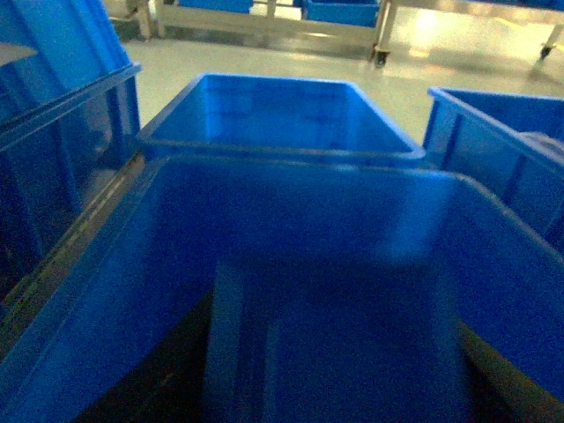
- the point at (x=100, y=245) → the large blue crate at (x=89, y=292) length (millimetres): 38
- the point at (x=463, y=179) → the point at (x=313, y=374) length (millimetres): 362
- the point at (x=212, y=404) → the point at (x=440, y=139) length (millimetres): 770
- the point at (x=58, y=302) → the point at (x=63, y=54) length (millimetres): 453
